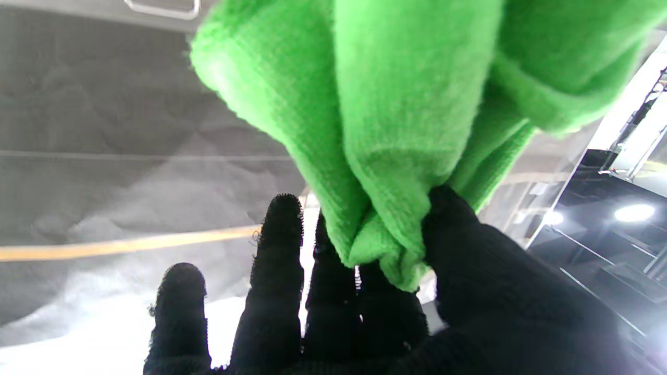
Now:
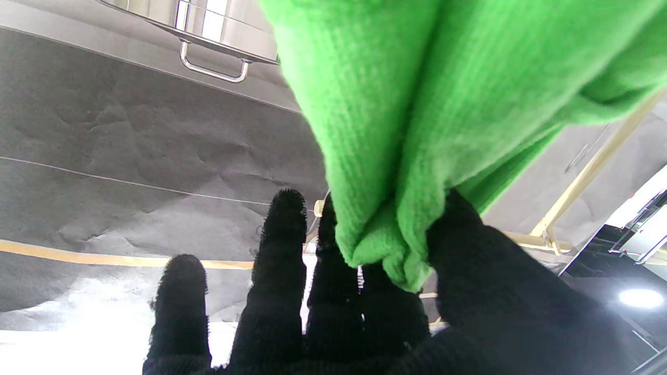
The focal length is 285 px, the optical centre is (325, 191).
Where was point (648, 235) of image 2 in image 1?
[632, 151]
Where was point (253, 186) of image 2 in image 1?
[236, 139]
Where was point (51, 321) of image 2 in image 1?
[52, 327]
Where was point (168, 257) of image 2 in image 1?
[161, 236]
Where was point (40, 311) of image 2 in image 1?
[38, 319]
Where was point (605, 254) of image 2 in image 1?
[594, 180]
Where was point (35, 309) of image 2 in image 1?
[31, 318]
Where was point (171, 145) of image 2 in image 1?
[134, 104]
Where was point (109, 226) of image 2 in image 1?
[89, 209]
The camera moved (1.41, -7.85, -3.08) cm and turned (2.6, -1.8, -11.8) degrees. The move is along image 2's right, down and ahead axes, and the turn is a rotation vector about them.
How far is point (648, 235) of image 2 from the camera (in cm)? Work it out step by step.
In image 1: (632, 151)
Lens distortion: too large to triangulate
Estimated depth ≈ 362.7 cm
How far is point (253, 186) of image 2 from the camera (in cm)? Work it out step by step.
In image 1: (236, 139)
Lens distortion: small
Without the rotation = (236, 139) rotated by (-2.6, 1.8, 11.8) degrees = (257, 137)
Parallax in y = 137 - 186 = -49 px
Pixels from centre = 137 - 191 = -54 px
Depth = (focal length · move down - pixels from centre · move ahead) / parallax = (285 · (-7.85) - (-54) · (-3.08)) / (-49) = (-2237.25 - 166.32) / (-49) = -2403.57 / (-49) = 49.1 cm
